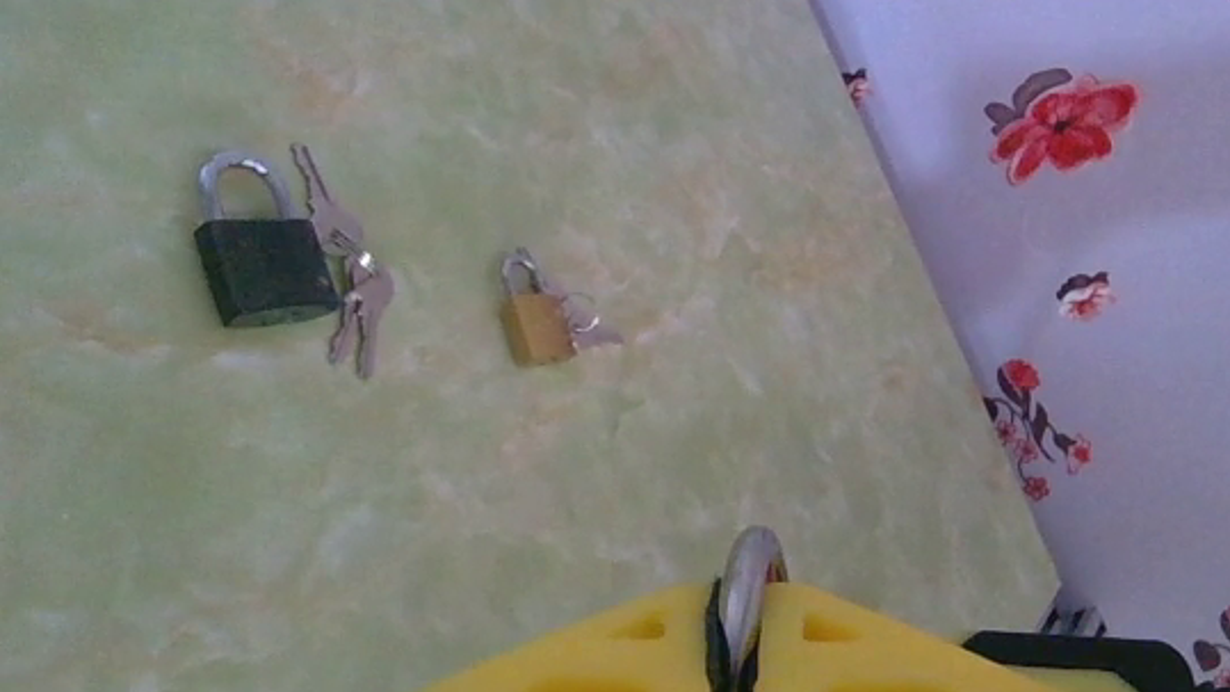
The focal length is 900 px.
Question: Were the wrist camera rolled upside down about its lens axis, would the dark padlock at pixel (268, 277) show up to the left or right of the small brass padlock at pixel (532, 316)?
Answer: right

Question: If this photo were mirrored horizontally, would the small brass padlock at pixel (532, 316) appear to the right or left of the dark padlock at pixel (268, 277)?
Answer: left

